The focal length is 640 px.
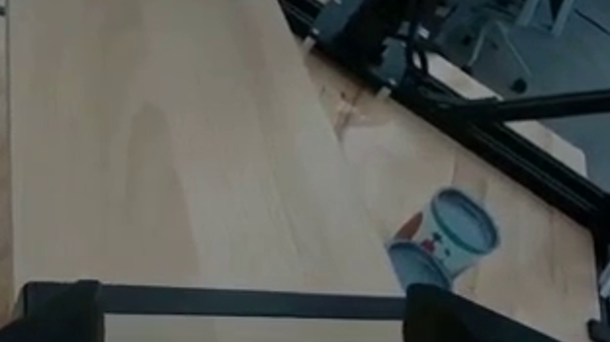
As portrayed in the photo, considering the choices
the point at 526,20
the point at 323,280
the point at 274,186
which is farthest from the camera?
the point at 526,20

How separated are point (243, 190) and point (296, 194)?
0.033 metres

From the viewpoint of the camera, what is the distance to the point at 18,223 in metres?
0.240

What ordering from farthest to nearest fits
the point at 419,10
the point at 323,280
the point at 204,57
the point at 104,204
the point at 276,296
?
the point at 419,10, the point at 204,57, the point at 323,280, the point at 104,204, the point at 276,296

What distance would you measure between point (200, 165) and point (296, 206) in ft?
0.182

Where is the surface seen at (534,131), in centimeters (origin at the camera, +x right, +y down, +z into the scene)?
(30.7, -5.1, 92.3)

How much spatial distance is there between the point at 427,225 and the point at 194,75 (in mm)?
249

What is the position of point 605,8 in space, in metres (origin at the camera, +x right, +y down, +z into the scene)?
(1.814, -0.989, 4.264)

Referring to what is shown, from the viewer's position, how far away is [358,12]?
74.9 centimetres

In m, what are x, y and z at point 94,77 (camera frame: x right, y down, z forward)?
(-0.110, -0.049, 0.323)

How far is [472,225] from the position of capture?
539 millimetres

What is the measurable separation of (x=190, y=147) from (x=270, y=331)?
0.389 feet

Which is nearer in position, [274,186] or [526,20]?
[274,186]

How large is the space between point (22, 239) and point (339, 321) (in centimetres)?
13.0

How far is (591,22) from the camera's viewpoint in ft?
13.036

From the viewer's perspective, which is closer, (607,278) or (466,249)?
(466,249)

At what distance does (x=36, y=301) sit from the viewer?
0.188 meters

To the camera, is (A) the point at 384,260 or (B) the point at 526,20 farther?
(B) the point at 526,20

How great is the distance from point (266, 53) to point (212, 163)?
0.413 ft

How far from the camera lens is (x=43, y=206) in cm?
25.2

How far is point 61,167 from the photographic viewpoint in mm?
271

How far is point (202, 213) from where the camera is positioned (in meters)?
0.298

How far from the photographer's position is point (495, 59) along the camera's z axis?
10.385ft
